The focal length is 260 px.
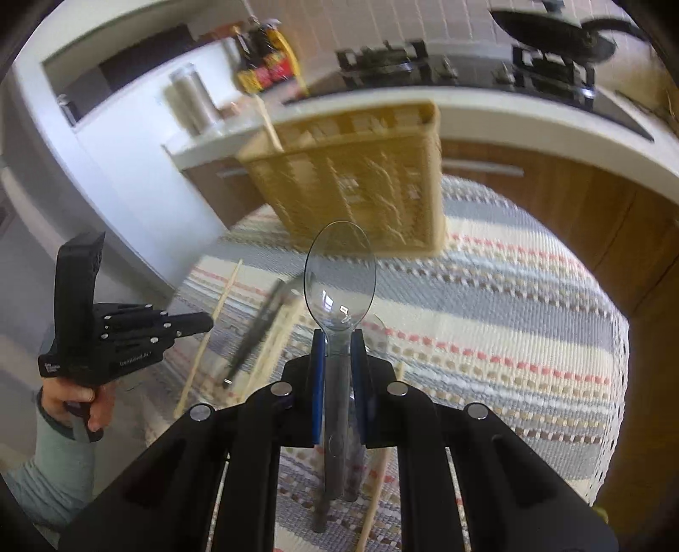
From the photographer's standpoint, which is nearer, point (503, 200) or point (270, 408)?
point (270, 408)

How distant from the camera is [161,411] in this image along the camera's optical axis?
260mm

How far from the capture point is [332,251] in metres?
0.14

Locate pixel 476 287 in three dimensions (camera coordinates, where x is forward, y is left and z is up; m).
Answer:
(0.230, -0.136, -0.010)

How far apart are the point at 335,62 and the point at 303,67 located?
0.444ft

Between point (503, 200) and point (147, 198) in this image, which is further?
point (147, 198)

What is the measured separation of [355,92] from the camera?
361mm

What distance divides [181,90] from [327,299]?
681 millimetres

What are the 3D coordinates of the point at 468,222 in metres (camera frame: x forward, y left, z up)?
(0.275, -0.152, 0.064)

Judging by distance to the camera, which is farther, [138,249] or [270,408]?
[138,249]

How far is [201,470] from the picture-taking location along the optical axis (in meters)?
0.04

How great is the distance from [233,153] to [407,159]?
43.0 cm

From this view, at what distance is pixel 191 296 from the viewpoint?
0.36 meters

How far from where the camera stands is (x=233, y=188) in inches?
23.17

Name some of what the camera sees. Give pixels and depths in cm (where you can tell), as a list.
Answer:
- mat (509, 306): 20.8 cm
- clear plastic spoon (339, 276)
- pan (559, 30)
- gas hob (424, 63): 41.5 cm
- white counter (509, 114): 22.1 cm

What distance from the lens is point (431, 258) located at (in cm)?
26.5

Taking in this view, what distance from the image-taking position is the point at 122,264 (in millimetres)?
689

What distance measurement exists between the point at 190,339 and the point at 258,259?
15.1 cm
